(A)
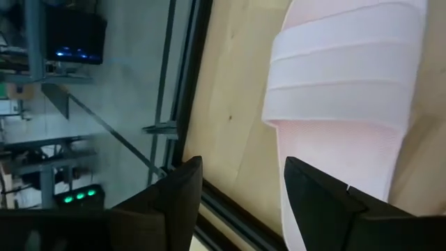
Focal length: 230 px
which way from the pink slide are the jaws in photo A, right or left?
left
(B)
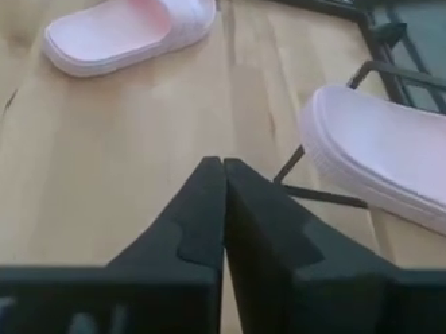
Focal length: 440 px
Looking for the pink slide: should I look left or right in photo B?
left
